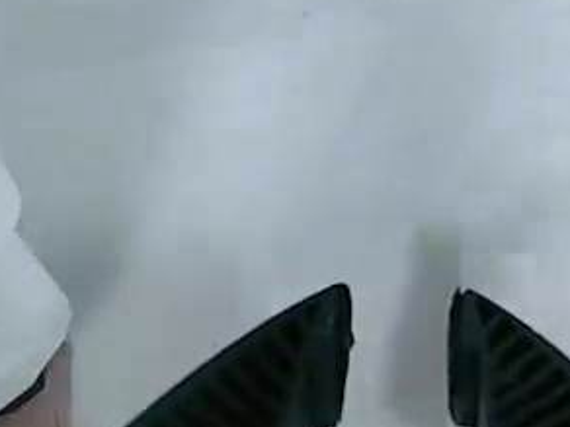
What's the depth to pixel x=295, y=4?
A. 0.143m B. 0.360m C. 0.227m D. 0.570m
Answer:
C.
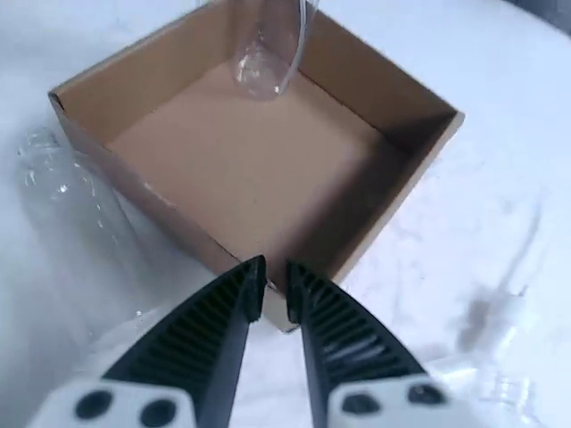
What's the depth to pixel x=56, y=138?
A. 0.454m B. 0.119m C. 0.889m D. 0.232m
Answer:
D.
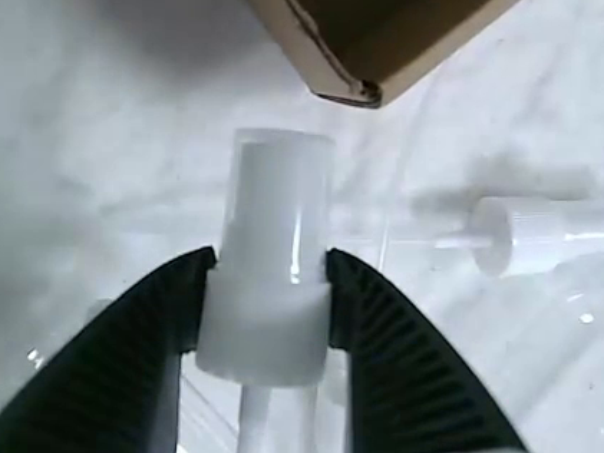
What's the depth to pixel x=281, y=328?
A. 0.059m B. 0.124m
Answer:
B.
